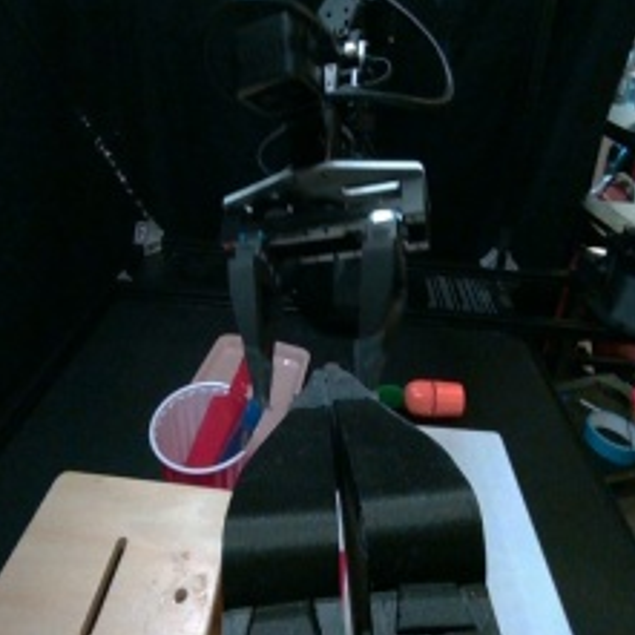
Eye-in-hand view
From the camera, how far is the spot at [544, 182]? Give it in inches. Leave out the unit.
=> 28.5
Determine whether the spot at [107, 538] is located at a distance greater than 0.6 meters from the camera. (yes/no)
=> no
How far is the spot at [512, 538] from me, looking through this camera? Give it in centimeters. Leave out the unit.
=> 38.3
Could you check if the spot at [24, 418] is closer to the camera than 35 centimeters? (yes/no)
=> no
